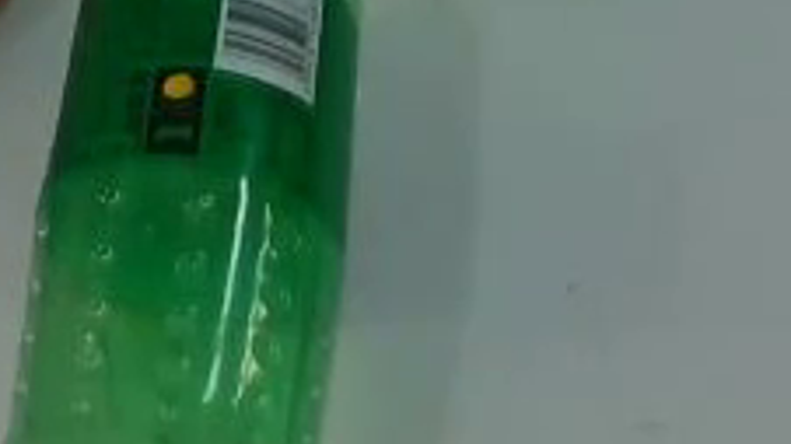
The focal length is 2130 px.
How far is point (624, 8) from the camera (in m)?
0.512
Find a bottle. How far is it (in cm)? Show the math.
Location: (197, 180)
Edge pixels: (38, 206), (341, 263)
Size in pixels = √((341 − 38)² + (263 − 206)²) = 308 px
True size ≈ 6.1 cm
Depth = focal length × true size / size in pixels = 2130 × 6.1 / 308 = 42.2 cm
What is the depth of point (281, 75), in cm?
43.3
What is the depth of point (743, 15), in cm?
50.9
